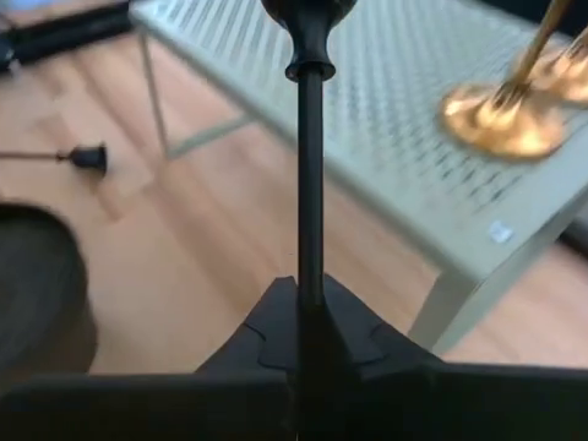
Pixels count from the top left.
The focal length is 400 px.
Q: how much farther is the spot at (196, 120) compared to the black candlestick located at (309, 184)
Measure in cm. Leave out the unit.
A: 37.4
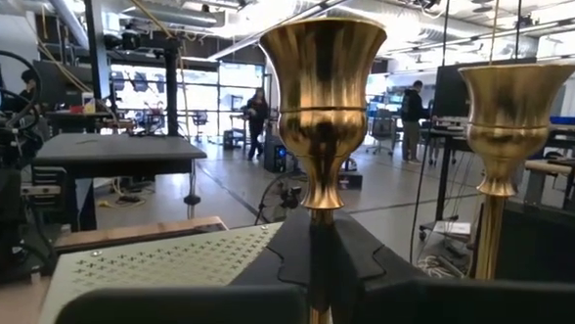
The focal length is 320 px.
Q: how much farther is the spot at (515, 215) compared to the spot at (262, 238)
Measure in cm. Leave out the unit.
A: 146.0
